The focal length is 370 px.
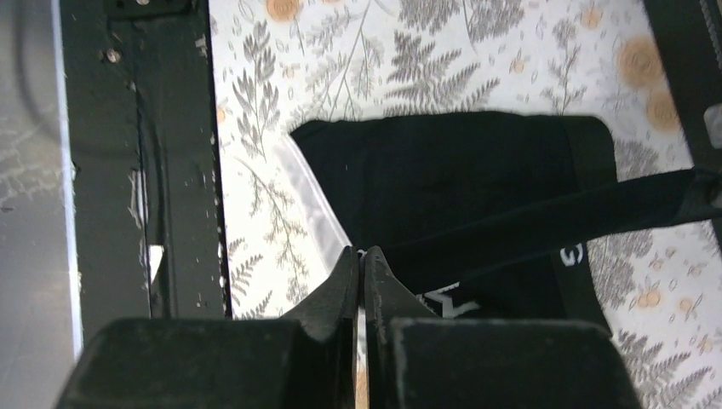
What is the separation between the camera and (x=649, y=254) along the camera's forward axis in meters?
0.276

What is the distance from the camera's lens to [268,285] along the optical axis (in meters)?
0.291

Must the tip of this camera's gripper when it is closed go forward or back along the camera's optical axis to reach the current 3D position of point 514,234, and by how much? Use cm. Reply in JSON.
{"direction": "forward", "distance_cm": 4.3}

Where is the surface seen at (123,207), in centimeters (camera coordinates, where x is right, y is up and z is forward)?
(-19.5, 0.1, 29.5)

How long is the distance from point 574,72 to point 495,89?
2.40 inches

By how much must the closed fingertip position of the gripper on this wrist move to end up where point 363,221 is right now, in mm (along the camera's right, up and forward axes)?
(0, 8, 134)

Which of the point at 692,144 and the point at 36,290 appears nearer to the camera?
the point at 692,144

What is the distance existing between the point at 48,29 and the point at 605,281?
1.604 feet

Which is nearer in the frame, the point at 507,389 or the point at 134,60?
the point at 507,389

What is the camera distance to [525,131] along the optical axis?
10.86 inches

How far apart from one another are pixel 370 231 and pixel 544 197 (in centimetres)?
13.2

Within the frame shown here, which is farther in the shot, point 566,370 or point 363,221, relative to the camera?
point 363,221

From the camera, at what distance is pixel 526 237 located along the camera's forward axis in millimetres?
192

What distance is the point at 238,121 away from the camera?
11.61 inches

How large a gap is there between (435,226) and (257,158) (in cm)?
15.0

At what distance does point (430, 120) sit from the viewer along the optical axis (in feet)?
0.931

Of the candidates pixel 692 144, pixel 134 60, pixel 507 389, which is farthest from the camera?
pixel 134 60

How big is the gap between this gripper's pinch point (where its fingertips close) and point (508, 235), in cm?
8.8

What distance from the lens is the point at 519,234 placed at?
19.3cm

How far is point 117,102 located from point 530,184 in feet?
1.089

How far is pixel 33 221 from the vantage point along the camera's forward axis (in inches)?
11.78

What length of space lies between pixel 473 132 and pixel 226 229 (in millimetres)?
208

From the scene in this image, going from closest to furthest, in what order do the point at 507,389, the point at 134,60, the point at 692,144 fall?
the point at 507,389 → the point at 692,144 → the point at 134,60

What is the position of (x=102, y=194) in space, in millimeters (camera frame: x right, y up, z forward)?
(-213, 11, 296)

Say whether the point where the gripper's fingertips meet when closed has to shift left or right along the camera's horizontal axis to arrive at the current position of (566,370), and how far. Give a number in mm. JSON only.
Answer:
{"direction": "right", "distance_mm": 18}

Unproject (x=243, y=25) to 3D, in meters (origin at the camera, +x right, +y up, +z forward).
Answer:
(-0.098, 0.149, 0.296)

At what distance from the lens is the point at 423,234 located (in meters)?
0.281
